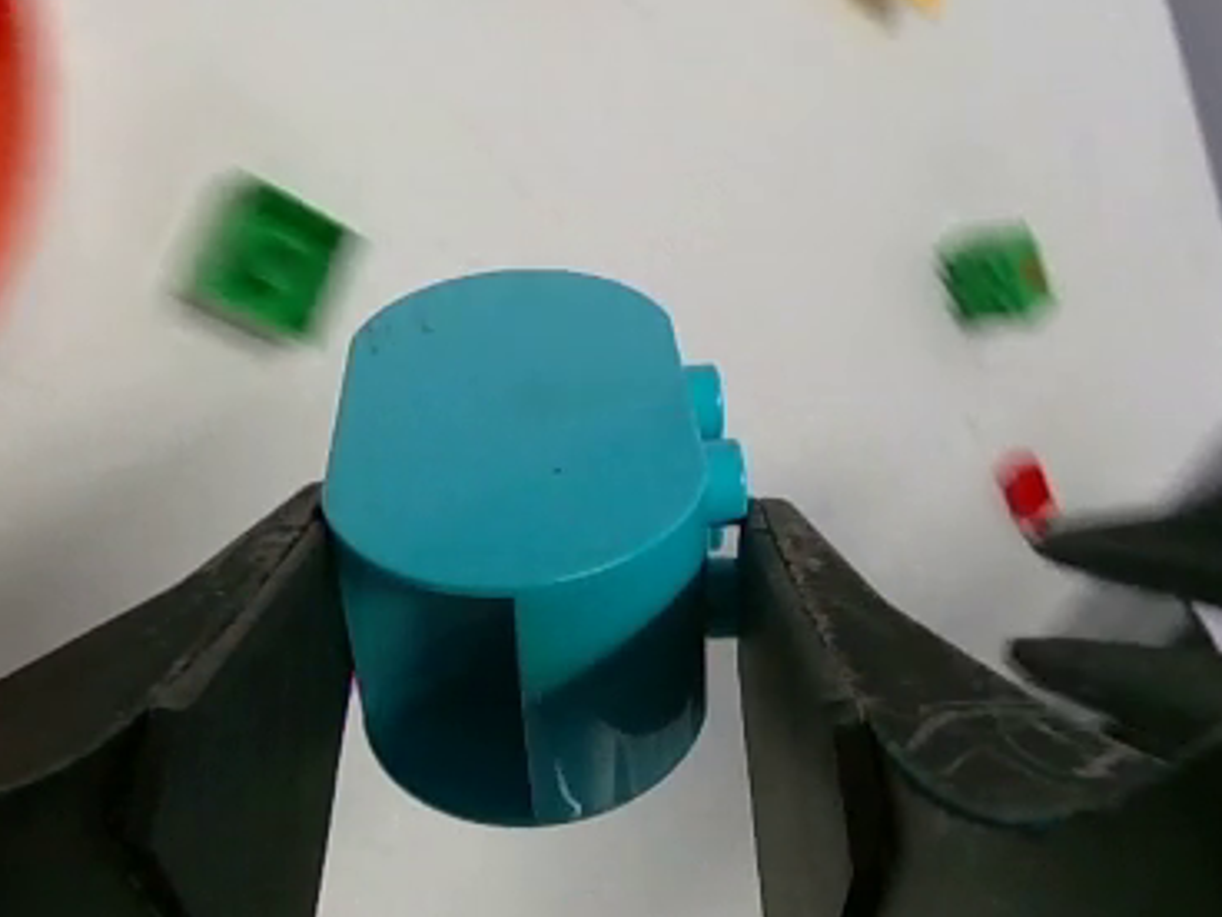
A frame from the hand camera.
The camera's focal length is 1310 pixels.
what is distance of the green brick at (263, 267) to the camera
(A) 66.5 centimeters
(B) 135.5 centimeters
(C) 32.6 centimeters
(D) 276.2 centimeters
C

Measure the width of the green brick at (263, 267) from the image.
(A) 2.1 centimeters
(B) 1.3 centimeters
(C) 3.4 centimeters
C

